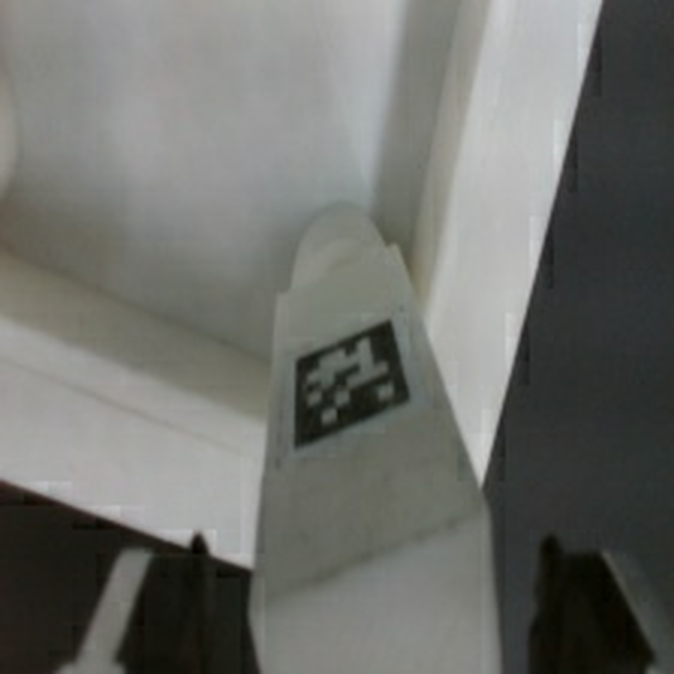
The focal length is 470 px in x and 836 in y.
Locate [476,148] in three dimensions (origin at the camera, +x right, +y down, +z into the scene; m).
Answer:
(0.035, -0.026, 0.122)

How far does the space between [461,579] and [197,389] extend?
0.296 feet

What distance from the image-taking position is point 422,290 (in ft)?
0.442

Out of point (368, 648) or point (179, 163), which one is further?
point (179, 163)

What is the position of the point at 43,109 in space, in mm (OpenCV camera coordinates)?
(-86, -36, 137)

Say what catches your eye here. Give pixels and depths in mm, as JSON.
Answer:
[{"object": "held leg", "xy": [362, 422], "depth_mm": 78}, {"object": "tabletop", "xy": [606, 317], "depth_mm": 166}]

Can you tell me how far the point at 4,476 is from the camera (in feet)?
0.425

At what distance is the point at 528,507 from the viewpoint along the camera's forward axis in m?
0.178

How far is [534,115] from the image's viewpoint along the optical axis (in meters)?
0.121

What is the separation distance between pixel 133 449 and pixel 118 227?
4.0 centimetres

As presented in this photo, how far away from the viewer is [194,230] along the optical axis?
14.6 centimetres

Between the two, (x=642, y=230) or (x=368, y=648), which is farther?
(x=642, y=230)

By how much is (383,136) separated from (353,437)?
81mm

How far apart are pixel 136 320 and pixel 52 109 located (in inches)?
1.60

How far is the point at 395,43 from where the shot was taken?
0.140 metres

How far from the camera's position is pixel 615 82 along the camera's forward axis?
15.0 cm

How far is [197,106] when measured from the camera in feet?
0.458
